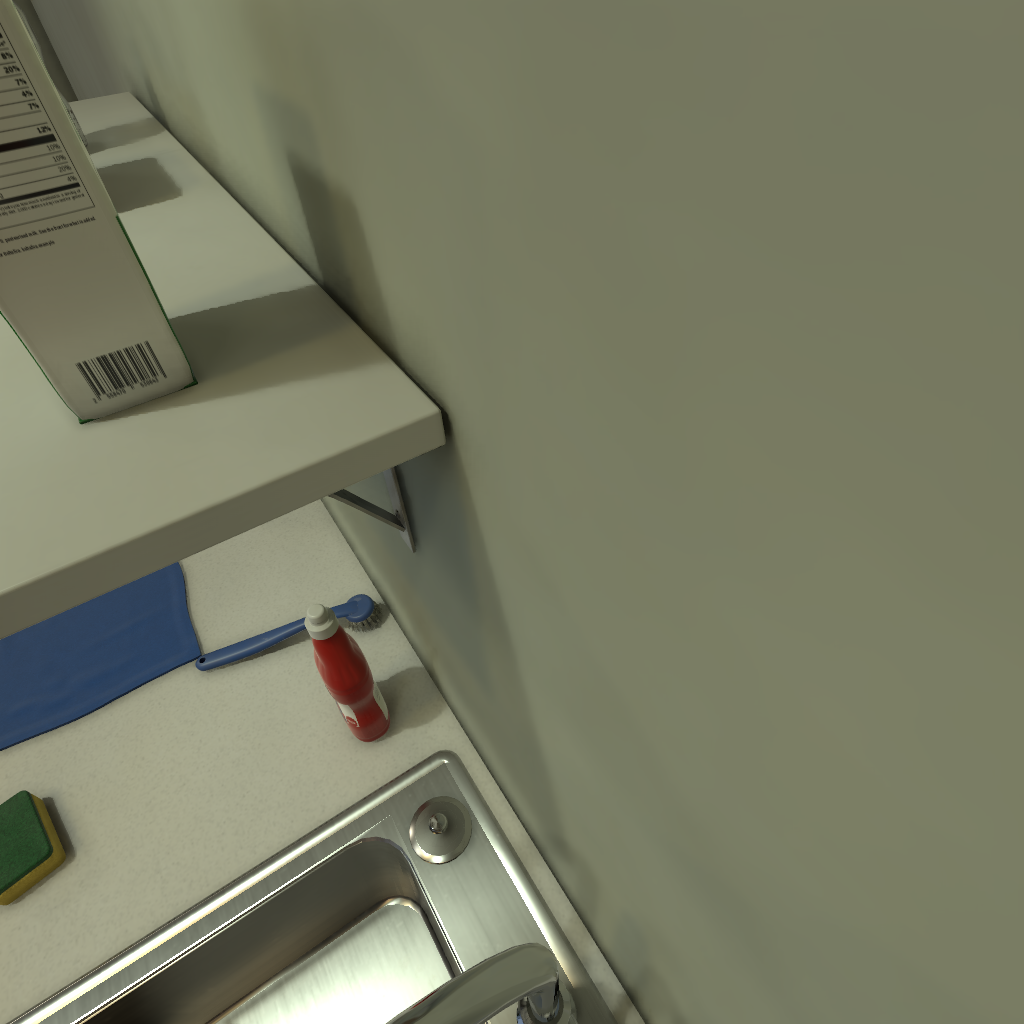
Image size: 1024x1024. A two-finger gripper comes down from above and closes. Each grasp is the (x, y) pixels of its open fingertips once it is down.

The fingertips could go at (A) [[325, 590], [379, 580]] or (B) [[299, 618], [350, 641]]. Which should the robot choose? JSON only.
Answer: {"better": "B", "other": "misses"}

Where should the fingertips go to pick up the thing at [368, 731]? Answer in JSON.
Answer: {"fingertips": [[299, 656], [341, 599]]}

